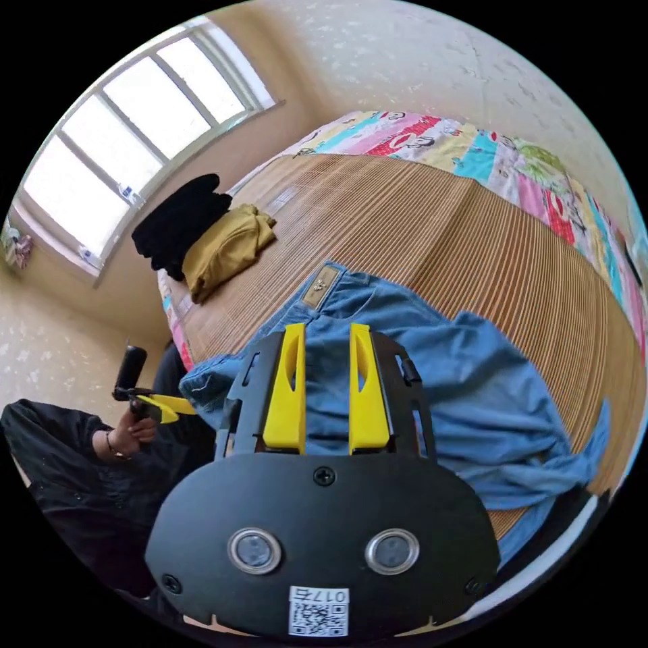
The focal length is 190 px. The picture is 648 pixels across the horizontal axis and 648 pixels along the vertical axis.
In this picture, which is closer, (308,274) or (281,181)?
(308,274)

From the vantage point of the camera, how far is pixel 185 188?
1.374ft

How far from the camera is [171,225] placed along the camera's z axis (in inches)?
17.75

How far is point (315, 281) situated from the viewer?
0.35m

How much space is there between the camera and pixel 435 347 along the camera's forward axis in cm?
23.2

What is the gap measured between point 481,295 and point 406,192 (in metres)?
0.33

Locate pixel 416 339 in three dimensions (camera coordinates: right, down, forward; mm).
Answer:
(126, 11, 244)

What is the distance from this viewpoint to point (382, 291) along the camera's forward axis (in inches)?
11.34

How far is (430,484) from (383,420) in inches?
1.18

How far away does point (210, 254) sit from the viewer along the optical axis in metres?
0.45

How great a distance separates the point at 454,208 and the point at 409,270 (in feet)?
0.76

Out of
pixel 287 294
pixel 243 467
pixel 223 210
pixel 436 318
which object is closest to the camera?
pixel 243 467

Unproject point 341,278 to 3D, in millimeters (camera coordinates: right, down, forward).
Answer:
(30, -94, 328)

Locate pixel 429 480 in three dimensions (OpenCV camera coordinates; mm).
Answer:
(31, 45, 41)

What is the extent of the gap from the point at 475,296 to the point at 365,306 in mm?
195

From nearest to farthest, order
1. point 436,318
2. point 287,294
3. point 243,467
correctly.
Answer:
point 243,467, point 436,318, point 287,294

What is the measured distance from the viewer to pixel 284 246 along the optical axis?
44.7 centimetres

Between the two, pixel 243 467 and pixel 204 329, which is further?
pixel 204 329

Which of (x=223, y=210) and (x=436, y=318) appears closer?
(x=436, y=318)

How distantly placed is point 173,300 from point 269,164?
0.83m

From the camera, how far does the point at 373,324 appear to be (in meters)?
0.28

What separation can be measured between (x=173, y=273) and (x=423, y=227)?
2.646 ft

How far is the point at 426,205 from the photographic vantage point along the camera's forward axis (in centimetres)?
35.0
